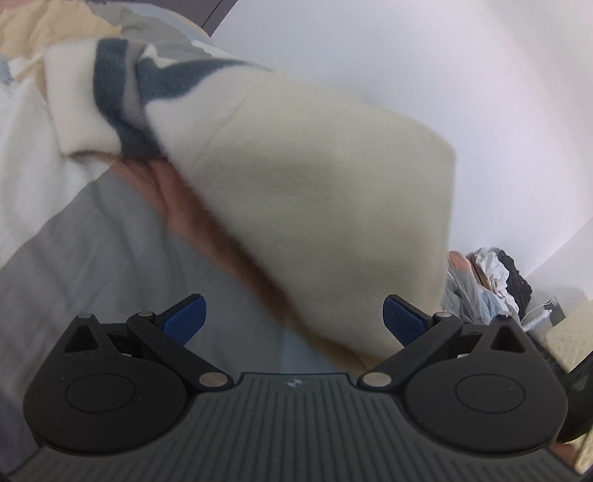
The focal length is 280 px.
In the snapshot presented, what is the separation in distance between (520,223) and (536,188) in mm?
219

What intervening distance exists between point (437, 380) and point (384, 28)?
1.267m

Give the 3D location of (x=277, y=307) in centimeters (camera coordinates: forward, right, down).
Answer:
(21.2, -1.9, 5.5)

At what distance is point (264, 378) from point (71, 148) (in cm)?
22.0

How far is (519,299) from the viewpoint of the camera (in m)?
1.091

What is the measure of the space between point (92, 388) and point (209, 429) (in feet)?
0.110

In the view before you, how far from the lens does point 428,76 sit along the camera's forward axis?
96.3cm

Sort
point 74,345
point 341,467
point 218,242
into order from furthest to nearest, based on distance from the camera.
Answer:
1. point 218,242
2. point 74,345
3. point 341,467

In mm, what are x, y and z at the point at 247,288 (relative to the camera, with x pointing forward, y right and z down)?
(203, -40, 39)

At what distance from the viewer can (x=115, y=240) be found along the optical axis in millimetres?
160

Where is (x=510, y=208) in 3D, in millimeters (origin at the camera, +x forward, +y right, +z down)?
(1165, 1099, -148)

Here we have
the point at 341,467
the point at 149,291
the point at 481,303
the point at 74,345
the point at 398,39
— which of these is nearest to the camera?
the point at 341,467

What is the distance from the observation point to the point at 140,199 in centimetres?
18.9

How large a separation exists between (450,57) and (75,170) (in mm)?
1306

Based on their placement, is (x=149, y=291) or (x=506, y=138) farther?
(x=506, y=138)

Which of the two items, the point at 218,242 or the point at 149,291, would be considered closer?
the point at 149,291

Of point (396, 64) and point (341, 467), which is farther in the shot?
point (396, 64)

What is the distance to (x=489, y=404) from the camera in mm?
44

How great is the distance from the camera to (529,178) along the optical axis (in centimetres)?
106.2

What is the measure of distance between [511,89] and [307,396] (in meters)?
1.454

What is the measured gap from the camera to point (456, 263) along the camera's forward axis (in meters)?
0.788

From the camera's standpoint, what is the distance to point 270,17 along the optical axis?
36.88 inches

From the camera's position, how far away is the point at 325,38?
962mm
